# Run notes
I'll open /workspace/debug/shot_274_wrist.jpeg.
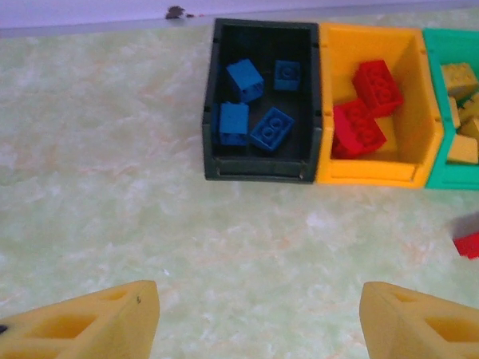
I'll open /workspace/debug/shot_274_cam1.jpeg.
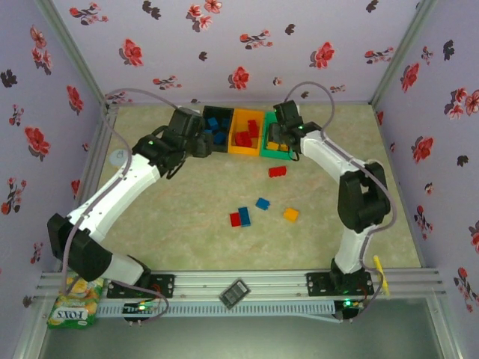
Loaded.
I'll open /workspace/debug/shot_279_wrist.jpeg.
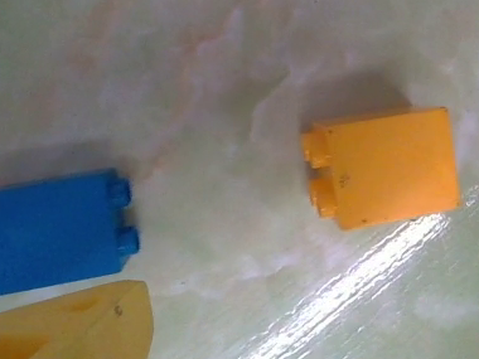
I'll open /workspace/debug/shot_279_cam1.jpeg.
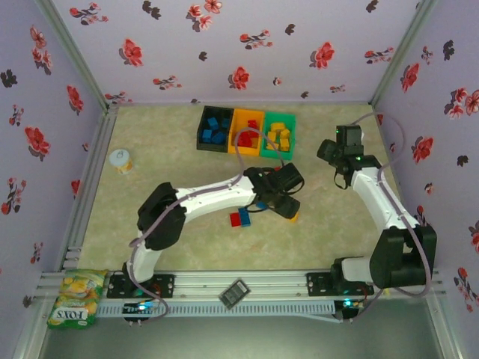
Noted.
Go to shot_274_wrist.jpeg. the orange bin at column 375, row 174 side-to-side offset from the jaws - 12.4 cm right
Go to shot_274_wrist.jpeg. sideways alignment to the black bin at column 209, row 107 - 5.2 cm left
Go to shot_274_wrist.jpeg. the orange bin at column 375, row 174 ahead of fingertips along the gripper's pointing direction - 23.2 cm
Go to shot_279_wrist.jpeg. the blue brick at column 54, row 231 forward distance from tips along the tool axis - 4.5 cm
